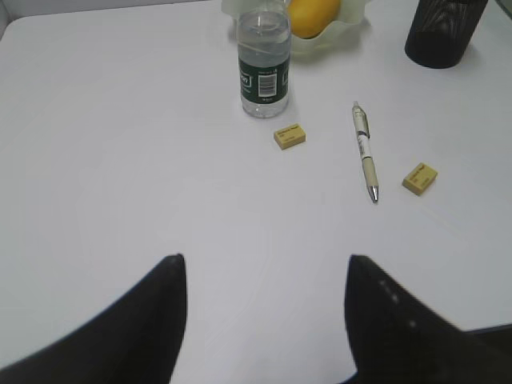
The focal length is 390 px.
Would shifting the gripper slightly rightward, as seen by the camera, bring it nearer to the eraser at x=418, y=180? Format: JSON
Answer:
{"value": "yes"}
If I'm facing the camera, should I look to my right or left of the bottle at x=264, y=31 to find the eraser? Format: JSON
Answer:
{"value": "left"}
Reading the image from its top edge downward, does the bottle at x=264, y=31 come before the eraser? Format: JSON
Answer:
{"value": "yes"}
